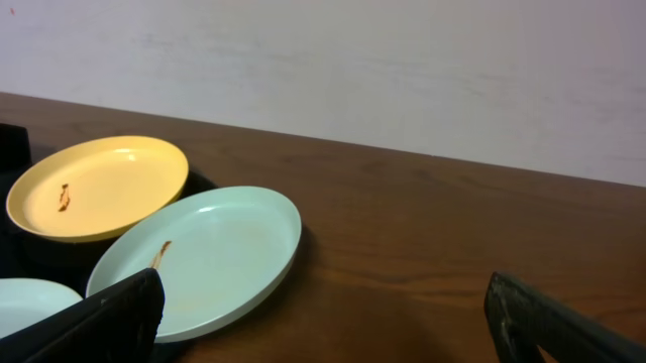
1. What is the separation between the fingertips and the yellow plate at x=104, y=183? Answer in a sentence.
The yellow plate at x=104, y=183 is located 40.8 centimeters from the end effector's fingertips.
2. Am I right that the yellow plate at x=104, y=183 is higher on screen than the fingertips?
Yes.
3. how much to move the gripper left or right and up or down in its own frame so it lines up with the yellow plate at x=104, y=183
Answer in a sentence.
The in-plane displacement from the gripper axis to the yellow plate at x=104, y=183 amounts to 26.9 centimeters to the left and 9.9 centimeters down.
